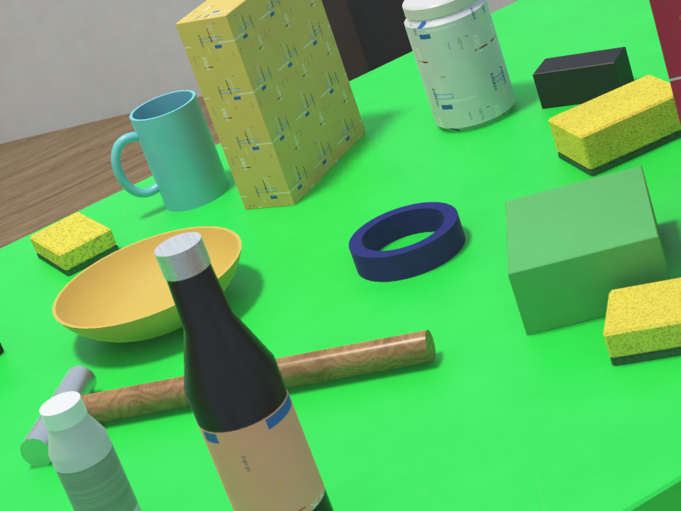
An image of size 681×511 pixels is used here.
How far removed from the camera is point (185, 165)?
168.6 cm

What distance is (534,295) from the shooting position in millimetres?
1219

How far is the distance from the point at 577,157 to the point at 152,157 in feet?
1.517

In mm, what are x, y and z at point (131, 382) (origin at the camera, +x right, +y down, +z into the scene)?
(-176, 107, 1381)

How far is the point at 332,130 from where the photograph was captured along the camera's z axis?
1.688 metres

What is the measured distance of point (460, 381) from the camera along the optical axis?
1205mm

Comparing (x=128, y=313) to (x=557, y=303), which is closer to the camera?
(x=557, y=303)

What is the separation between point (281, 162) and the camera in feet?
5.270

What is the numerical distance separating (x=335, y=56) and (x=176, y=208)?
0.229 meters

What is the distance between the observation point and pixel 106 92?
4.670 metres

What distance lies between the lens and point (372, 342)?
124.8cm

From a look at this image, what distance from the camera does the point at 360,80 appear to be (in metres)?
1.909

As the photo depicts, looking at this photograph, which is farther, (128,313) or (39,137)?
(39,137)

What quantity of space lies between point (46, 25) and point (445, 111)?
3144 millimetres

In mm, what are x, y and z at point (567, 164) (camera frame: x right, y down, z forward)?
(207, -83, 1499)

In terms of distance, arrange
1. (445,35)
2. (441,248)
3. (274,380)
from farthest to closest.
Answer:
(445,35) > (441,248) > (274,380)

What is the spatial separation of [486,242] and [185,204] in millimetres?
416

